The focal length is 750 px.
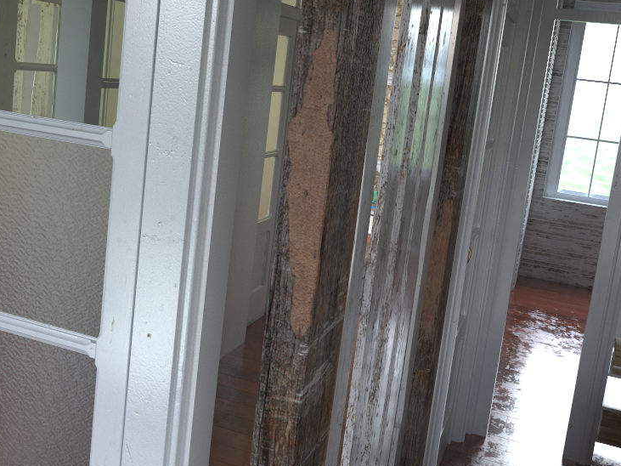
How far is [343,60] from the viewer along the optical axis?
981 millimetres

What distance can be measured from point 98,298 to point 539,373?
4.03 metres

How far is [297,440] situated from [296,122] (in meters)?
0.45

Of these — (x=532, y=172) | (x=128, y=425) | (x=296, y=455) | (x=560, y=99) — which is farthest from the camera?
(x=560, y=99)

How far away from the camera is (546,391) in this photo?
15.4 ft

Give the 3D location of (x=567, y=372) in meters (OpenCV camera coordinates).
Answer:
(1.68, 0.91, 5.06)

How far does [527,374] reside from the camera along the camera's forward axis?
4.94 metres

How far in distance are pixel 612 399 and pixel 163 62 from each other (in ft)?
10.9

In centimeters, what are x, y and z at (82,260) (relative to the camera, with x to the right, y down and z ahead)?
(-46, 6, 152)

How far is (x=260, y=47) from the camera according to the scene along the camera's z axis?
4261mm

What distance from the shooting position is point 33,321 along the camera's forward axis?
1590 mm

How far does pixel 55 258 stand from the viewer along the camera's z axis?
60.8 inches

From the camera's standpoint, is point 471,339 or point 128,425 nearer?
point 128,425

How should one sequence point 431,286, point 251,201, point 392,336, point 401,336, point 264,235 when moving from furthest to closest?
point 264,235 > point 251,201 > point 431,286 > point 401,336 > point 392,336

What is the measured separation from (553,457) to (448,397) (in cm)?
72

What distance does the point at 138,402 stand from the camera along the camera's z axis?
1.50 meters

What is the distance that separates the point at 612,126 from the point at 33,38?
262 inches

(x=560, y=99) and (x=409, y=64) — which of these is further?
(x=560, y=99)

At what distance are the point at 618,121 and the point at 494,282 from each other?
4.06m

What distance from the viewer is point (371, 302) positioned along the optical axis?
1.61 meters

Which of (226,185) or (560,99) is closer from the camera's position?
(226,185)

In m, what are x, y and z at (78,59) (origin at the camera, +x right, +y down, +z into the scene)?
(-0.46, -0.34, 1.45)

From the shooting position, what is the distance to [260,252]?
5178 mm
